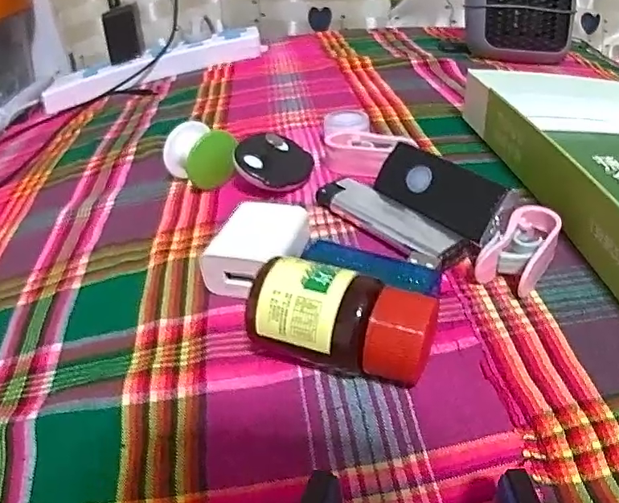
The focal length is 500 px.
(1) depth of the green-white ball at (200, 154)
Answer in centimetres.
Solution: 25.6 cm from the camera.
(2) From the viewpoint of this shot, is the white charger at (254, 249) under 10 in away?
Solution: yes
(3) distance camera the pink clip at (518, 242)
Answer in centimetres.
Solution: 18.8 cm or so.
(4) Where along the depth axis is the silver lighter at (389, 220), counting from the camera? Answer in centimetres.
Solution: Approximately 21.4 cm.
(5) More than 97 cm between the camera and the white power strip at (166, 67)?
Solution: no
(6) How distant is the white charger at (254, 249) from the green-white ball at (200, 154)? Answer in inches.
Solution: They're about 3.7 in apart.
